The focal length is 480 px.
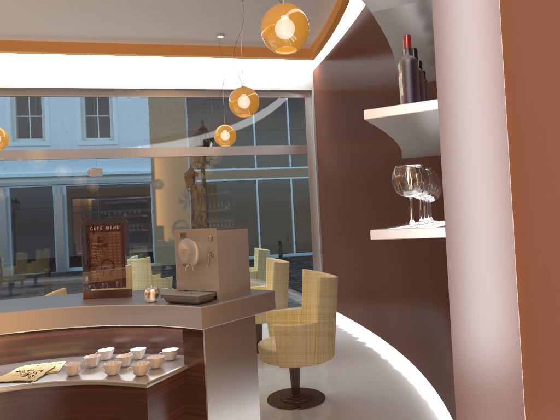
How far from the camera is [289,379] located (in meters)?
4.45

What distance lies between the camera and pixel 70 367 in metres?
2.12

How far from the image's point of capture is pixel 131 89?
7.16 m

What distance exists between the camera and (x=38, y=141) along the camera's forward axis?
6873 millimetres

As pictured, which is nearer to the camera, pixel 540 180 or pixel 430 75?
pixel 540 180

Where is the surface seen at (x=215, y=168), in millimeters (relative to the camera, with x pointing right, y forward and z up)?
(-980, 7393, 629)

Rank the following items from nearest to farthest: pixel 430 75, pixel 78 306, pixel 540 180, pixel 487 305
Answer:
pixel 487 305 < pixel 540 180 < pixel 78 306 < pixel 430 75

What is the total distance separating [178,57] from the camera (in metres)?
6.89

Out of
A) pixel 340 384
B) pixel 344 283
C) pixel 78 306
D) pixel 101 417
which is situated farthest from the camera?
pixel 344 283

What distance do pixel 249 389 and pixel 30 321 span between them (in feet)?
3.60

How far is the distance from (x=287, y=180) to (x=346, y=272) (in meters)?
1.87

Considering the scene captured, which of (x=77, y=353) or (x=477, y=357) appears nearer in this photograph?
(x=477, y=357)

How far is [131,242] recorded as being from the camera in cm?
710

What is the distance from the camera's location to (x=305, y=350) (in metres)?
3.65

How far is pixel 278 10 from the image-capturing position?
9.37 ft

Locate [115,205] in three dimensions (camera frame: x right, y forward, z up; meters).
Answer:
(-2.40, 7.07, 0.07)

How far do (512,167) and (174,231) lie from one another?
60.2 inches

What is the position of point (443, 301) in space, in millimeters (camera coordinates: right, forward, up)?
(1106, 3285, -620)

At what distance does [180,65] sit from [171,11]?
59.9 inches

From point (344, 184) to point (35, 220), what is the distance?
435 centimetres

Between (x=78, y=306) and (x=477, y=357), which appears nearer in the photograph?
(x=477, y=357)

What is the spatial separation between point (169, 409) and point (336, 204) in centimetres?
499

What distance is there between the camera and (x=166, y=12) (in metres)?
5.77
